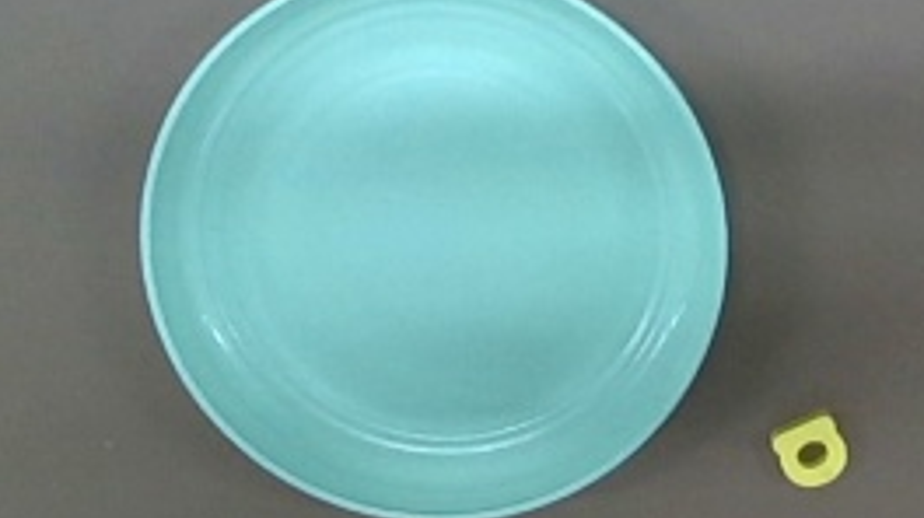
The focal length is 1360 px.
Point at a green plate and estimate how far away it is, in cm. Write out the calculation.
Pixel: (439, 225)
Edge pixels: (141, 239), (726, 239)
Size in pixels = 726 - 141 = 585 px
True size: about 19.8 cm
Depth = focal length * true size / size in pixels = 1360 * 19.8 / 585 = 46.0 cm
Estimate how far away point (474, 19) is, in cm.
46.1
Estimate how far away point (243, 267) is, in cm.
47.7
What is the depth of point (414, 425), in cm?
49.0
